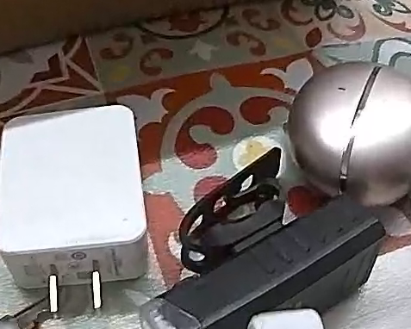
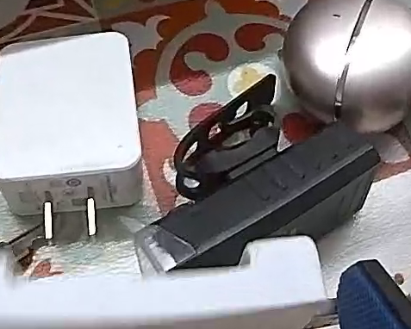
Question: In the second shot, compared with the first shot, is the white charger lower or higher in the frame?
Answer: Higher.

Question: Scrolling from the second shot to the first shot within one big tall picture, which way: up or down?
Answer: Up.

